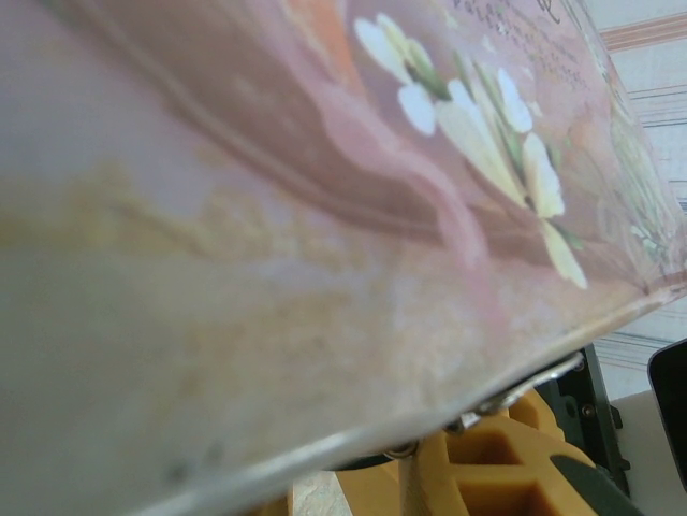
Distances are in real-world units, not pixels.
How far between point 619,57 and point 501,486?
26.93 inches

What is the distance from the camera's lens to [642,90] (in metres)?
0.55

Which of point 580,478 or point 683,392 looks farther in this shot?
point 683,392

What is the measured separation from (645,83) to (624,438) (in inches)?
23.01

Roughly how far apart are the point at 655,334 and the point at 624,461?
0.55 meters

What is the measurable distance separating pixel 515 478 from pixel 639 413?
0.11 meters

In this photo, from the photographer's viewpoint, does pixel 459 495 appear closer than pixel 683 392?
Yes

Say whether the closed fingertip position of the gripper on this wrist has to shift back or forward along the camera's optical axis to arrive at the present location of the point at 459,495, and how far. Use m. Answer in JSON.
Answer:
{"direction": "back", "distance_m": 0.036}

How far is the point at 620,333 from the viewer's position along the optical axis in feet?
1.93

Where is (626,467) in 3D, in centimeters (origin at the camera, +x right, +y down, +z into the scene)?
(9.2, 6.8, 13.3)

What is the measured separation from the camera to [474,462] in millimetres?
64

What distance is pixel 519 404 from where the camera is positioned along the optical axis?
12.6 centimetres

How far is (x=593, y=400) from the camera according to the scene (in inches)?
5.45

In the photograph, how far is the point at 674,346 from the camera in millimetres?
119

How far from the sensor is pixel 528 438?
6.7 centimetres

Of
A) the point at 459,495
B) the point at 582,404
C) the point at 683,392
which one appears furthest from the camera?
the point at 582,404

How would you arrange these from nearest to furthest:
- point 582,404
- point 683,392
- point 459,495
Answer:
point 459,495 → point 683,392 → point 582,404

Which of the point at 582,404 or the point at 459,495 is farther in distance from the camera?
the point at 582,404

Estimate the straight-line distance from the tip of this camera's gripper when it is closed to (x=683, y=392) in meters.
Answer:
0.10

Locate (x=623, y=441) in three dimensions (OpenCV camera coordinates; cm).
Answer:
(9.5, 6.2, 13.8)

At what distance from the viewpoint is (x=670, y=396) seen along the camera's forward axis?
0.12 m

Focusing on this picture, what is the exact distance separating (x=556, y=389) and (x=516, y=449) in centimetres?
8.3

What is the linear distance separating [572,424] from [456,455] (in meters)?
0.09

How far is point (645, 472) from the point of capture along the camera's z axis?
0.13 metres

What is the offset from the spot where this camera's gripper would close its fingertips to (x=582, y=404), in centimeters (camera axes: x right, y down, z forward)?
(8.1, 1.6, 4.5)

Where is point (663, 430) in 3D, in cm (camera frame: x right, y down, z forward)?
(10.1, 5.5, 12.9)
